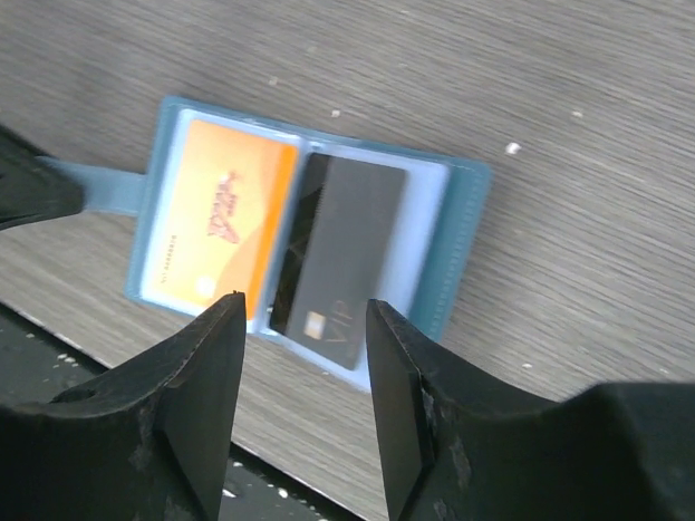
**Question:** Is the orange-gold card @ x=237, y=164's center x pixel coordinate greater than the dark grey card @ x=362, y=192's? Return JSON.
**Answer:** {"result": "no"}

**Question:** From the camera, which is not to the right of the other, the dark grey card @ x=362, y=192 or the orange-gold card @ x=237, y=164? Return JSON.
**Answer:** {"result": "the orange-gold card"}

